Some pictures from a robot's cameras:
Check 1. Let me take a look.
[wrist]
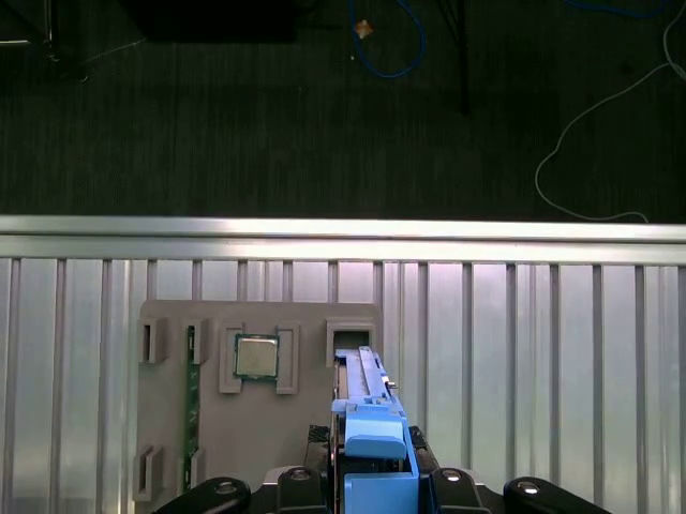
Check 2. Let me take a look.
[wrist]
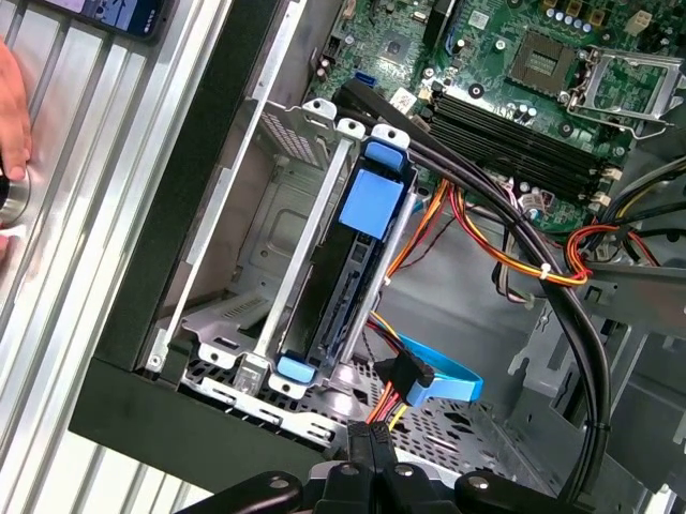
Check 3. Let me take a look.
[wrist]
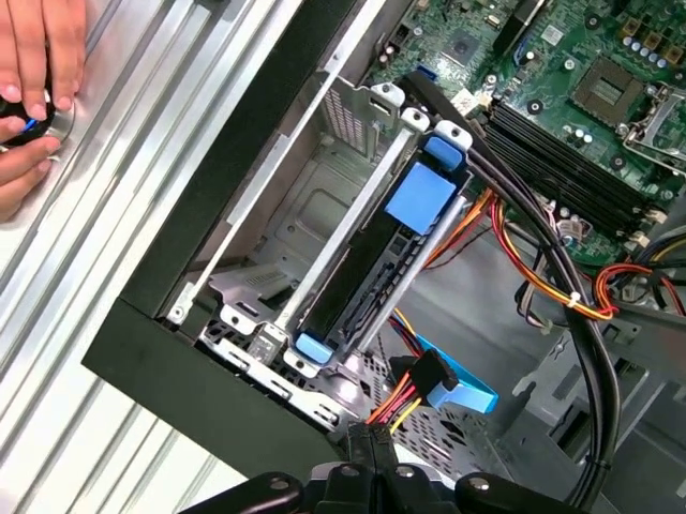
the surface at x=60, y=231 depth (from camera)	36.3 cm
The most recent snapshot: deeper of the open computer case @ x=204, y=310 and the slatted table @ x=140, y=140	the slatted table
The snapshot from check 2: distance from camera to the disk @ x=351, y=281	19.8 cm
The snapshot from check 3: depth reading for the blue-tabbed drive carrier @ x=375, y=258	19.5 cm
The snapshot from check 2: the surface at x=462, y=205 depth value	27.1 cm
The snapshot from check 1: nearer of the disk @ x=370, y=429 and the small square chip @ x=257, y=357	the disk
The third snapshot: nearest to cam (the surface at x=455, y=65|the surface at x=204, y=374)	the surface at x=204, y=374
